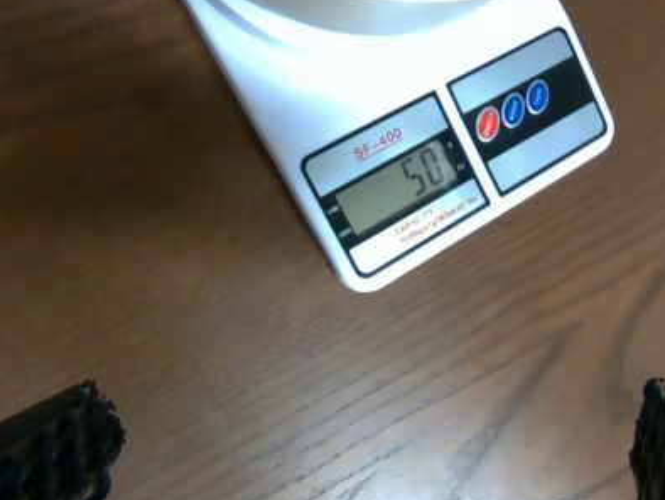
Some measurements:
Q: What forward distance along the gripper's pointing direction separates the fingertips from the scale at (422, 125)?
A) 4 inches B) 6 inches
A: B) 6 inches
Q: How long is a straight line from the fingertips to the display at (419, 176)?
A) 6 inches B) 3 inches
A: A) 6 inches
Q: Which way to the scale at (422, 125) from the tool tip, left or right?
A) right B) left
A: A) right
